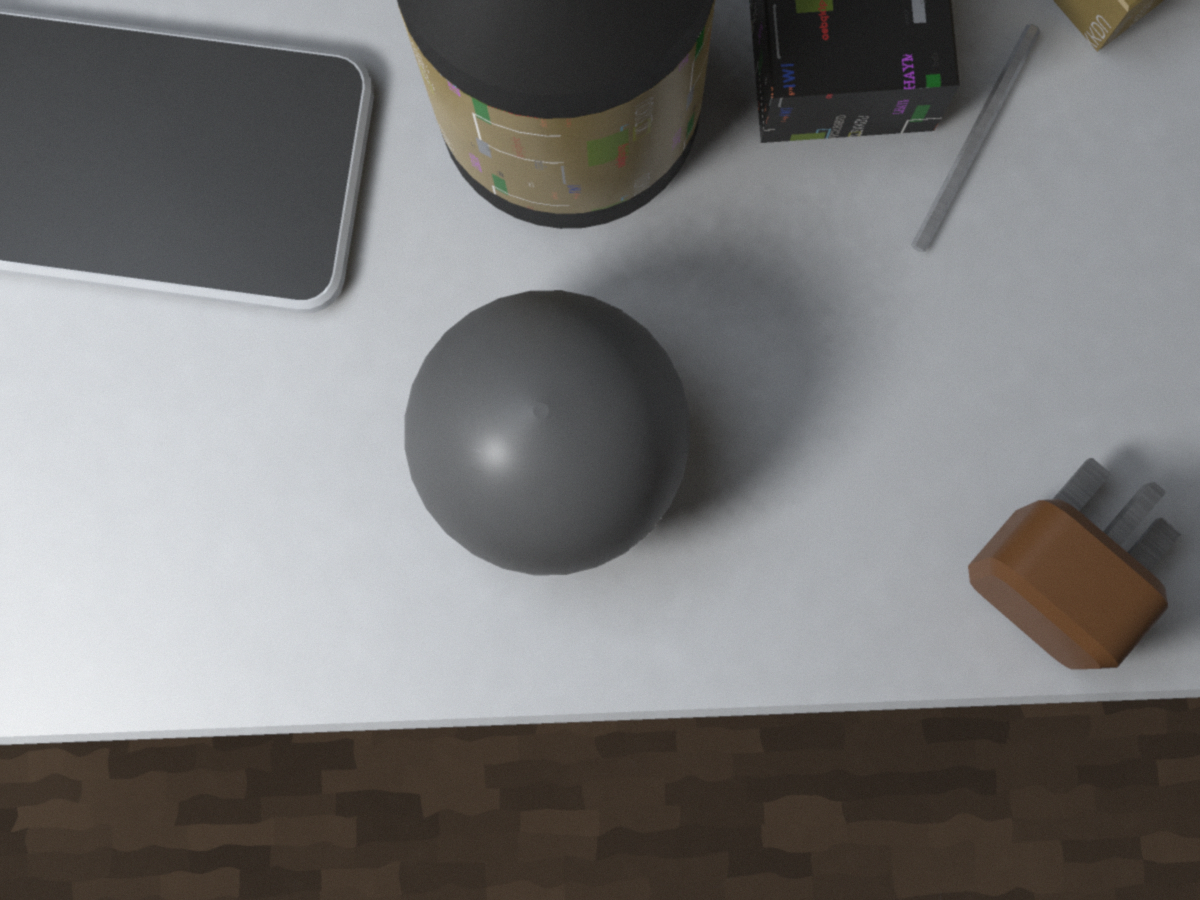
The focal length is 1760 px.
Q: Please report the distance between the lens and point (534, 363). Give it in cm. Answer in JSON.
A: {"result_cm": 38.1}
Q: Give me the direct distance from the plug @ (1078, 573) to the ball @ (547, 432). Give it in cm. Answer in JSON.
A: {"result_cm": 12.5}
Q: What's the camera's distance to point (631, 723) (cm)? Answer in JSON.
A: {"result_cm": 129.1}
